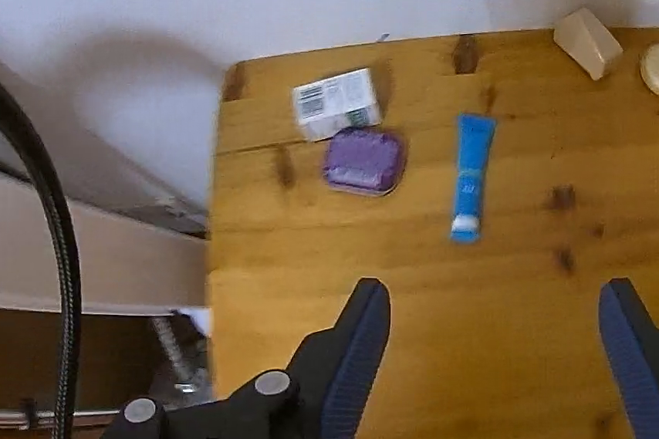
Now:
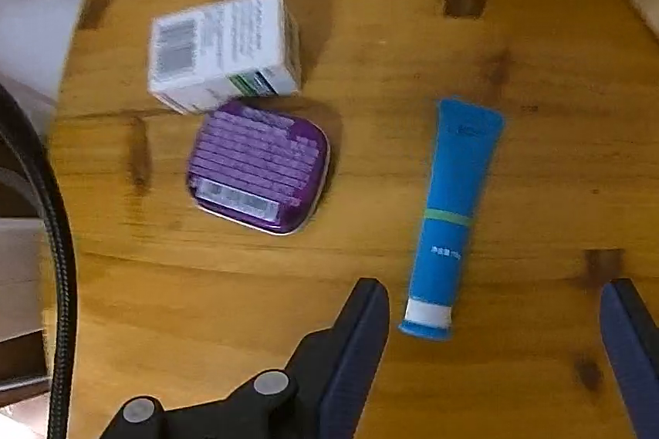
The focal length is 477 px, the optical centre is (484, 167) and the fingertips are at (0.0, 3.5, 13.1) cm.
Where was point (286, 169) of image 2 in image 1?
[382, 158]
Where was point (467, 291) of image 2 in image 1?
[486, 216]
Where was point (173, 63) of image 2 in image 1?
[311, 109]
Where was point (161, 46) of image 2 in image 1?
[302, 101]
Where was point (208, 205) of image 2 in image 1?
[337, 184]
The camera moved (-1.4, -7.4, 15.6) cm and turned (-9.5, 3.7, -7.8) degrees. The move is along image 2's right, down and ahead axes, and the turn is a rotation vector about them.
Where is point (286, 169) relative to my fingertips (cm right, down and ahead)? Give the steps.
Same point in image 1: (382, 158)
Lens distortion: small
Corrected for the turn = (382, 158) rotated by (9.5, -3.7, 7.8) degrees = (355, 61)
Disparity in y = 61 − 169 = -108 px
Pixels from centre = 61 − 167 = -106 px
Depth = (focal length × move down − pixels from centre × move ahead) ÷ disparity = (477 × (-7.4) − (-106) × 15.6) ÷ (-108) = (-3529.8 − (-1653.6)) ÷ (-108) = -1876.2 ÷ (-108) = 17.4 cm
Right of the camera ≈ -7.7 cm
Down from the camera ≈ 0.1 cm
Offset = (right, down, depth) − fingertips = (-7.7, 0.1, 17.4) − (0.0, 3.5, 13.1) = (-7.7, -3.4, 4.3) cm
Between the fingers? no
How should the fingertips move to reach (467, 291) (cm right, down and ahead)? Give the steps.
Same point in image 1: (486, 216)
Lens distortion: small
Corrected for the turn = (486, 216) rotated by (9.5, -3.7, 7.8) degrees = (454, 135)
Disparity in y = 135 − 291 = -156 px
Pixels from centre = 135 − 167 = -32 px
Depth = (focal length × move down − pixels from centre × move ahead) ÷ disparity = (477 × (-7.4) − (-32) × 15.6) ÷ (-156) = (-3529.8 − (-499.2)) ÷ (-156) = -3030.6 ÷ (-156) = 19.4 cm
Right of the camera ≈ -0.7 cm
Down from the camera ≈ 5.2 cm
Offset = (right, down, depth) − fingertips = (-0.7, 5.2, 19.4) − (0.0, 3.5, 13.1) = (-0.7, 1.7, 6.3) cm
Between the fingers? no
